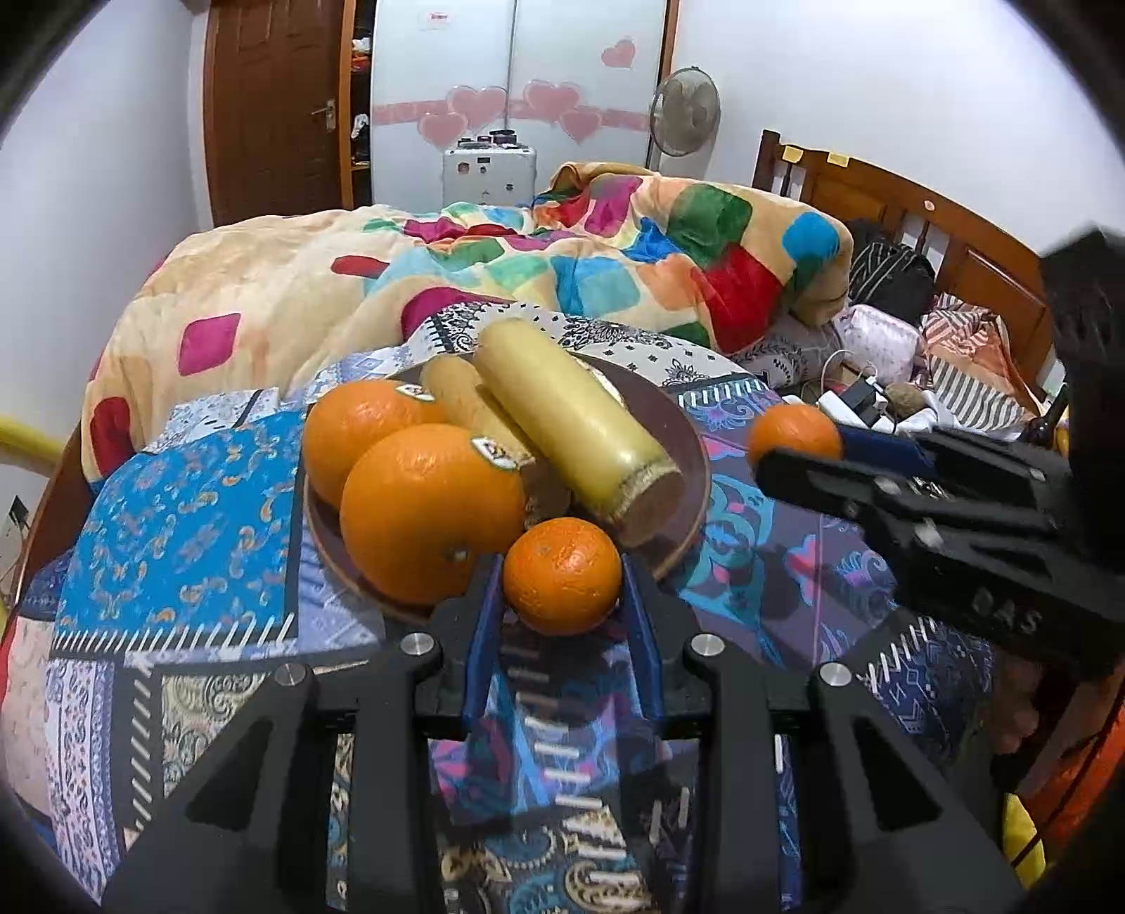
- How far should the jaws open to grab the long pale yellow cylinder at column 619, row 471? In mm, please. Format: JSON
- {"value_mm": 34}
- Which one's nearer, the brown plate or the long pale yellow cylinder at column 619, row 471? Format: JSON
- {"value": "long pale yellow cylinder"}
